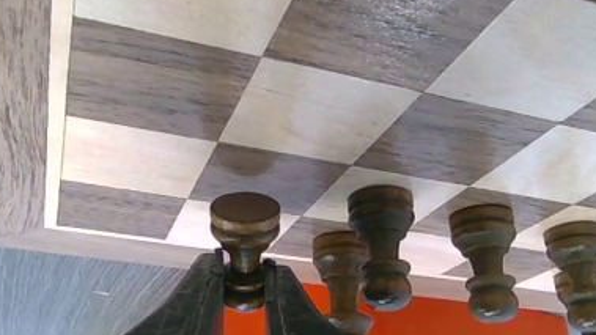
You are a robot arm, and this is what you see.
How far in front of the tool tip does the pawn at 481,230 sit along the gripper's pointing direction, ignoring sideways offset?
7 mm.
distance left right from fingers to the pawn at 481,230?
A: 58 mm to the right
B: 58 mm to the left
A
